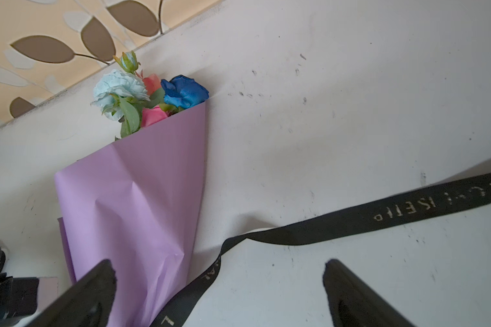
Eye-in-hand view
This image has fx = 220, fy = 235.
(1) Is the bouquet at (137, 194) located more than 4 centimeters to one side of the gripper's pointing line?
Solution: Yes
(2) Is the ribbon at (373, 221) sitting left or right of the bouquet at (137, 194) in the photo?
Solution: right
